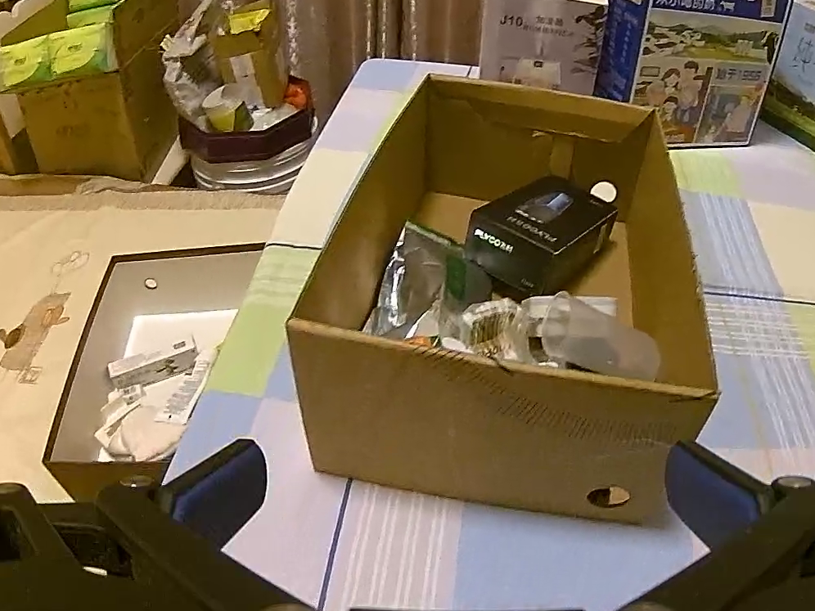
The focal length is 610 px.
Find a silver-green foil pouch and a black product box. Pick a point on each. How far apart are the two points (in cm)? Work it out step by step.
Silver-green foil pouch: at (415, 279), depth ≈ 45.6 cm
Black product box: at (542, 238), depth ≈ 46.8 cm
Gap in the image plane ≈ 10.2 cm
Depth gap = 46.8 - 45.6 = 1.2 cm
Straight-line distance = √(gap in the image plane² + depth gap²) = √(10.2² + 1.2²) = 10.3 cm
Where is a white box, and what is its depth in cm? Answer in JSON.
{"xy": [546, 25], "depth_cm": 62.1}
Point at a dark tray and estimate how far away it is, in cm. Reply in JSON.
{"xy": [149, 361], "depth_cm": 71.3}
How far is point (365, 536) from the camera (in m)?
0.339
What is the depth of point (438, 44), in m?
1.659
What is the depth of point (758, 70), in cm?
68.2
